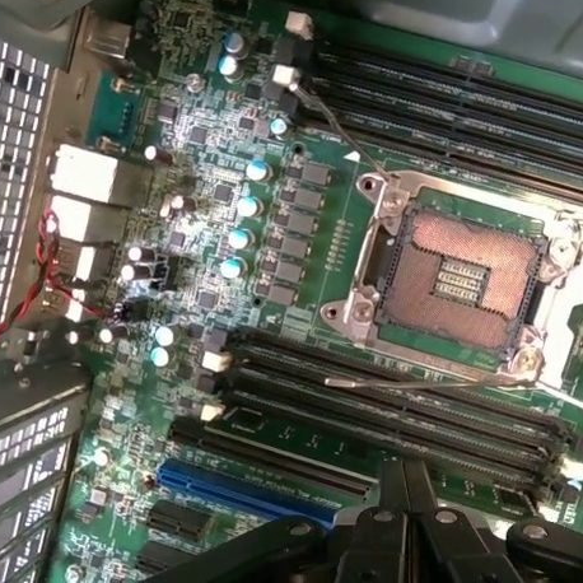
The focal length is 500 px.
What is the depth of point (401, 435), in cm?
21.2
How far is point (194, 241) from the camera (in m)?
0.216
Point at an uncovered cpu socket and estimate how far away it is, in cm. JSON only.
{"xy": [449, 283], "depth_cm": 20.9}
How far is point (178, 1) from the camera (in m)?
0.210
